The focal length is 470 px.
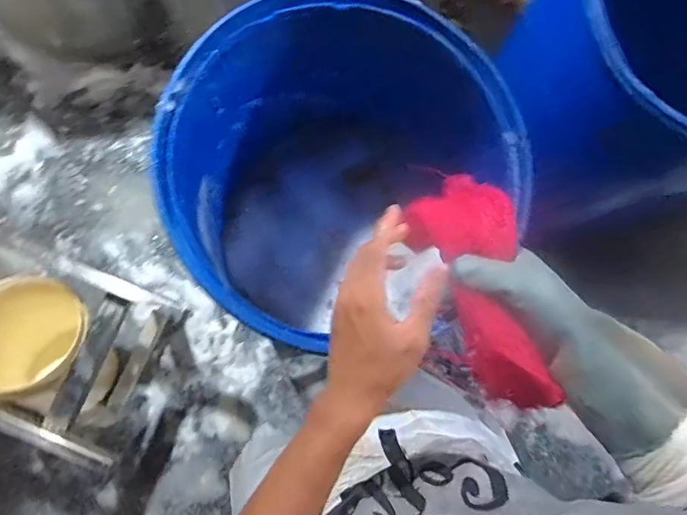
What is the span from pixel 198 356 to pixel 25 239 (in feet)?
2.221

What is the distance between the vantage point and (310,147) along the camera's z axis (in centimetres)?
113.5

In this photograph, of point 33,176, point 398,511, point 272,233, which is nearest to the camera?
point 398,511

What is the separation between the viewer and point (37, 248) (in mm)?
1481

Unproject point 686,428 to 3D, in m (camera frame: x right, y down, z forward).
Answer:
(0.307, 0.153, 0.445)

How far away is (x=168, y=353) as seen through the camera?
1.482 meters

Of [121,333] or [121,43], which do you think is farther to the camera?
[121,43]

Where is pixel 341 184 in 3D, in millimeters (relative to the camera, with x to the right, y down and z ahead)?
(-7, -180, 1169)

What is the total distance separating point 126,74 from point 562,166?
5.209ft

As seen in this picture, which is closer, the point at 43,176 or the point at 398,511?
the point at 398,511

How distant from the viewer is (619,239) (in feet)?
5.529

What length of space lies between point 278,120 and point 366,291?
78.3 cm

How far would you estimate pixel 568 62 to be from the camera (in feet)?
4.593

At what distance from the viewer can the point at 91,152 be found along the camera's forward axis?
161.5 centimetres

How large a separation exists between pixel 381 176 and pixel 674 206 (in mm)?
912

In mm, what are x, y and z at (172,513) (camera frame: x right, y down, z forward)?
(-533, 796, 1446)

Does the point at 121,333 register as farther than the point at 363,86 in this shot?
Yes

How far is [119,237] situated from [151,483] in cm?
79.7

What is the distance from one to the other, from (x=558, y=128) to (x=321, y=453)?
1.441 m

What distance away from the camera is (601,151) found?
1.463 m

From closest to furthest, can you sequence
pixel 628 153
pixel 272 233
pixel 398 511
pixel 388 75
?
pixel 398 511 < pixel 388 75 < pixel 272 233 < pixel 628 153

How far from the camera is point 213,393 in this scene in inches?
58.87

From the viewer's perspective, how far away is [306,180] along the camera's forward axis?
1171mm
